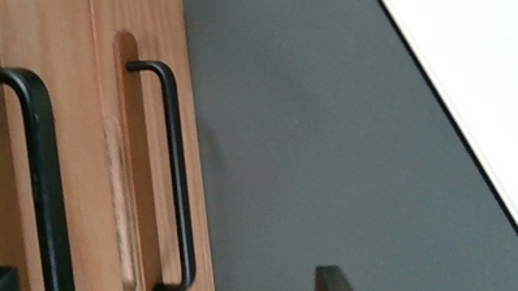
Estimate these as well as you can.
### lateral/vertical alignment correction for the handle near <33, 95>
0.056 m left, then 0.050 m up

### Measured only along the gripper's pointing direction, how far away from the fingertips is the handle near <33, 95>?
0.056 m

